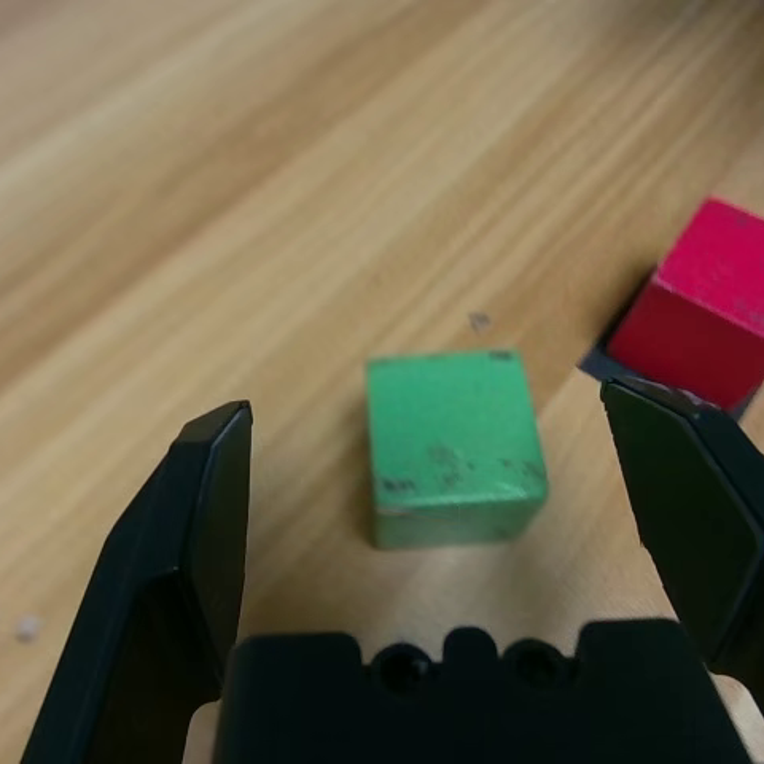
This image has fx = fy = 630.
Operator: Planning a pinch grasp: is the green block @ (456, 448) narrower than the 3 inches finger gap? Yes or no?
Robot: Yes.
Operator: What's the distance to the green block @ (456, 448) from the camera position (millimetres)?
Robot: Approximately 145 millimetres.
